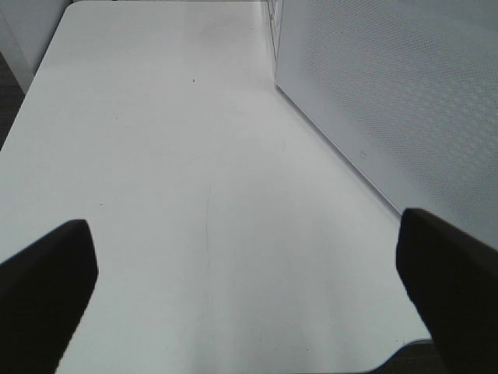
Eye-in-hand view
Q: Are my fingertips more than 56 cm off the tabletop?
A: No.
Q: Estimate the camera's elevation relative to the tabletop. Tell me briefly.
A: The camera is at 36.0 cm.
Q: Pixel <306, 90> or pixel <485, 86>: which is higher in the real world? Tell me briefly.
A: It's pixel <485, 86>.
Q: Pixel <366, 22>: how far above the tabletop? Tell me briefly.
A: It's 17.4 cm up.
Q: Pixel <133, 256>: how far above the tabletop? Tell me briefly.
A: Its height is 0.0 cm.
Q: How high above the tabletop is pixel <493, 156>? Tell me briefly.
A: Its height is 14.7 cm.
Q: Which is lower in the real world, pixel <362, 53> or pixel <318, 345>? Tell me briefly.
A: It's pixel <318, 345>.
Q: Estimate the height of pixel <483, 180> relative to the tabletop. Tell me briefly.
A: It's 12.5 cm up.
